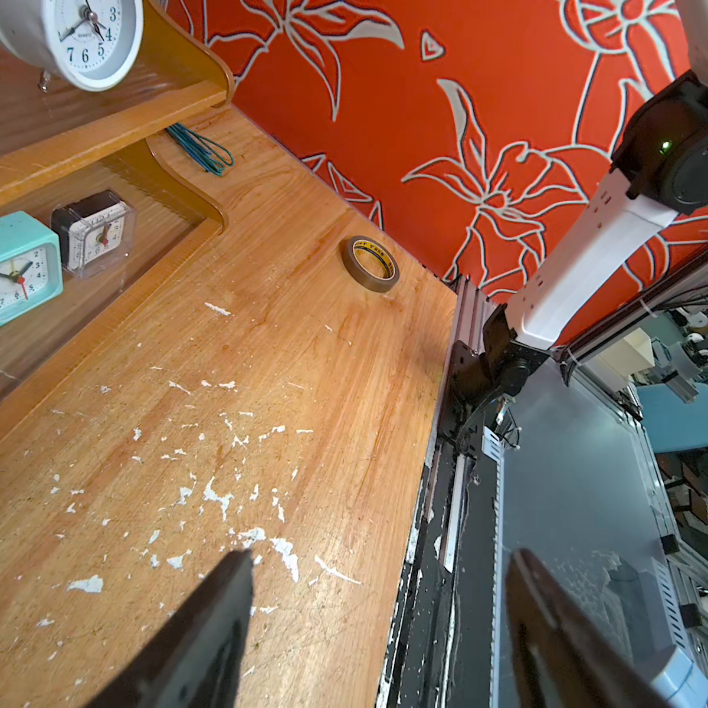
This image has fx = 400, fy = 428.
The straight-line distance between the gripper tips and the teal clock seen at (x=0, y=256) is 31.6 centimetres.
